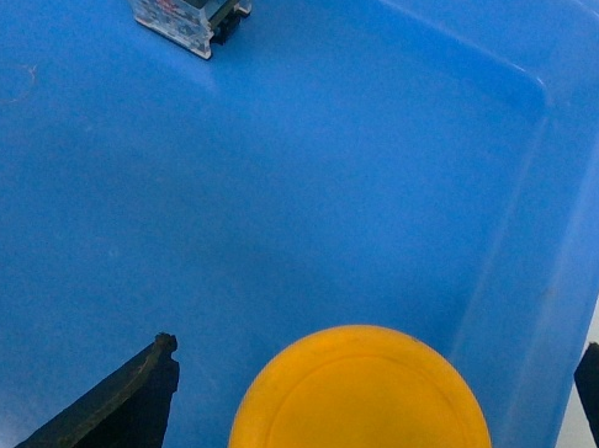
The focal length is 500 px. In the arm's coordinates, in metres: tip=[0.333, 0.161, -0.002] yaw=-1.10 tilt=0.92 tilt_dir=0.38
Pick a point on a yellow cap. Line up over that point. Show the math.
Yellow cap: at (361, 433)
Going straight down, the gripper lands at: (375, 362)
Gap right in the picture ≈ -0.008 m
Gap up in the picture ≈ -0.015 m
Picture right, in the arm's axes = (cos(yaw), sin(yaw)) = (cos(-1.10), sin(-1.10)) = (0.454, -0.891)
Picture up, in the arm's axes = (-sin(yaw), cos(yaw)) = (0.891, 0.454)
Move = gap right * picture right + gap up * picture up = -0.008 * (0.454, -0.891) + (-0.015) * (0.891, 0.454) = (-0.017, 0.000) m
New position = tip + move = (0.333, 0.161) + (-0.017, 0.000) = (0.316, 0.161) m
Length of the move = sqrt((-0.017)^2 + 0.000^2) = 0.017 m
Lined up already (within 0.02 m)? 0.017 < 0.02, so yes
